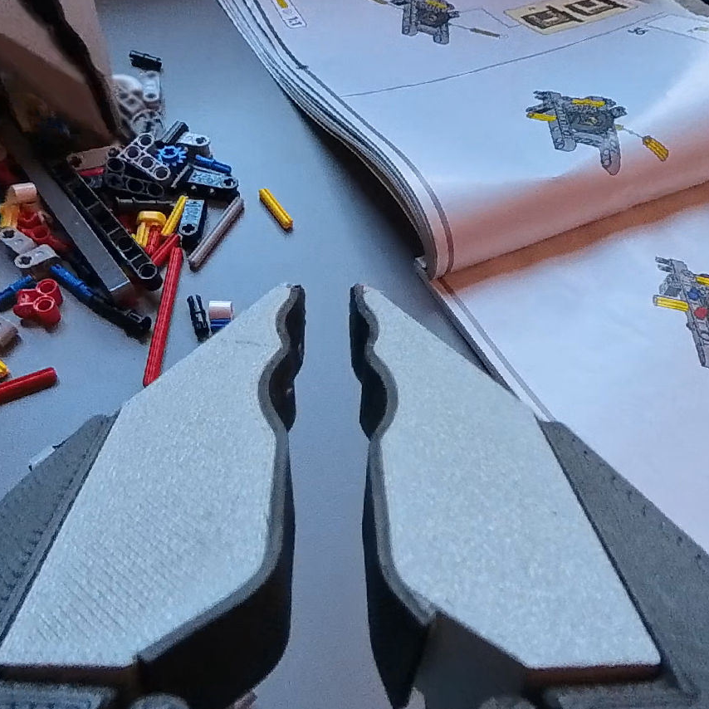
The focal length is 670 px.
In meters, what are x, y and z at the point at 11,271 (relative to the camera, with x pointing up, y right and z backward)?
(0.031, -0.131, -0.251)

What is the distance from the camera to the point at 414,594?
71 mm

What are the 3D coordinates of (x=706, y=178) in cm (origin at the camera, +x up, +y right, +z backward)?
(7.4, 14.8, -28.7)

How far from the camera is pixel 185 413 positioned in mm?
96

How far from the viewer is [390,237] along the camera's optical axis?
27.3 centimetres

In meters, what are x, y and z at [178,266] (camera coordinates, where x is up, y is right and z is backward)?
(0.034, -0.068, -0.255)

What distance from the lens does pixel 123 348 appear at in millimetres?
234

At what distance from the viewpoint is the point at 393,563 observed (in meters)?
0.075

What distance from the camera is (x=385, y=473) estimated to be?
0.087 metres

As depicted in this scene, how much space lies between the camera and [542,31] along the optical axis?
34.7 centimetres

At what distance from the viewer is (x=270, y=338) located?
11.4cm

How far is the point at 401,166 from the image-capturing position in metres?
0.251
